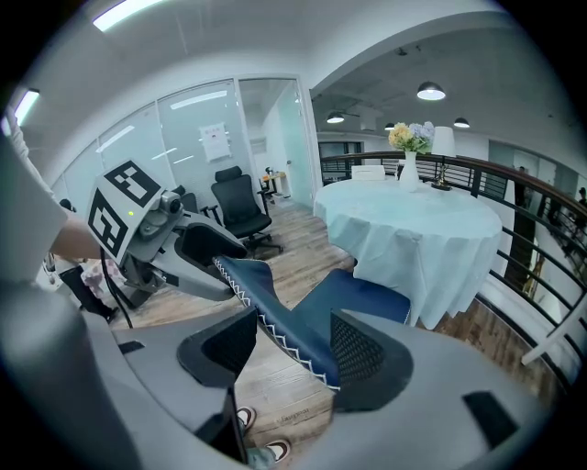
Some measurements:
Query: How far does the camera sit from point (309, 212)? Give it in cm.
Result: Close to 270 cm.
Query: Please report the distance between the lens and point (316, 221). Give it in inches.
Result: Close to 90 in.
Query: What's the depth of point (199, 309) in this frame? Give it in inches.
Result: Depth: 42 in.
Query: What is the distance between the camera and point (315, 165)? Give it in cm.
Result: Maybe 209 cm.
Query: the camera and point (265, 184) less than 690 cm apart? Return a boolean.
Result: True
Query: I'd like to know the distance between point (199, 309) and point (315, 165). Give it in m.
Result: approx 2.46 m
